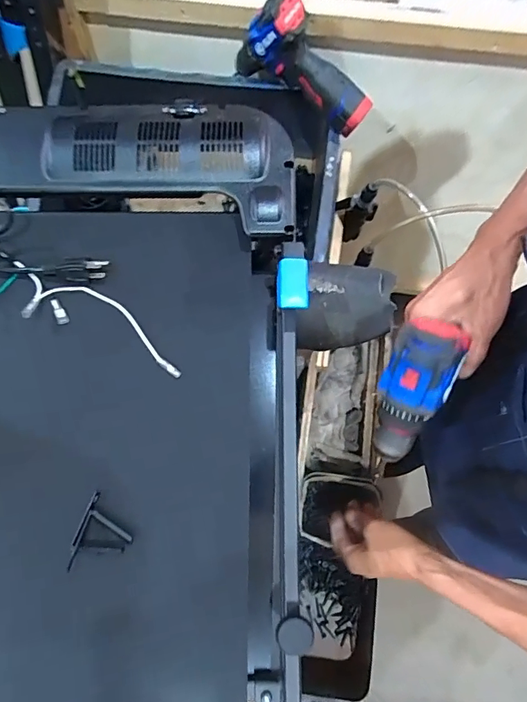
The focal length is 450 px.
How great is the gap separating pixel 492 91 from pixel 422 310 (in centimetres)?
61.2

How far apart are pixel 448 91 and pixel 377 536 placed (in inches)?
30.39

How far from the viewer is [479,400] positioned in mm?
544

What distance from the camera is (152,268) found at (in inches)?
20.01

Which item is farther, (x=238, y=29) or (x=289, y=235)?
(x=238, y=29)

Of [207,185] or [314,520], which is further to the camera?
[314,520]

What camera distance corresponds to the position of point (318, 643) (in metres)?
0.658

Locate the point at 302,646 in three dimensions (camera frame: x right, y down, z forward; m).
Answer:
(0.033, 0.252, 0.349)

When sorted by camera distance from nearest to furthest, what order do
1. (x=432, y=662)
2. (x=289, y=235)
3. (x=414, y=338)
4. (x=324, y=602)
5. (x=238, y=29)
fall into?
1. (x=414, y=338)
2. (x=289, y=235)
3. (x=324, y=602)
4. (x=238, y=29)
5. (x=432, y=662)

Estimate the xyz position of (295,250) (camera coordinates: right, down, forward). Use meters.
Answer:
(0.029, -0.096, 0.480)

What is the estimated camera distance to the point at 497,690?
3.797 ft

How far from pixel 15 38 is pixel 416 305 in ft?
2.332

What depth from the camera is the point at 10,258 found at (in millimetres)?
497

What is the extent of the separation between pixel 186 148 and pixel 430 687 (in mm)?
1416

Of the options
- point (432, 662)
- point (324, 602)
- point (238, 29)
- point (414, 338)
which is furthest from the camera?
point (432, 662)

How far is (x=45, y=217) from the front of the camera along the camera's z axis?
1.724ft

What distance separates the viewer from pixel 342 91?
0.718 m

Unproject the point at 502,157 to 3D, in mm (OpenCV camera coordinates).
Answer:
(457, -360, 981)

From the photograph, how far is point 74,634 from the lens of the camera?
1.479 ft

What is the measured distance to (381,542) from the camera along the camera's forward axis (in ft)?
1.652

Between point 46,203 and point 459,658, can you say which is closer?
point 46,203

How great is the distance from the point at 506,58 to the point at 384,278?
1.512ft

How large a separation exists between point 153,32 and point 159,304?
53.6 centimetres
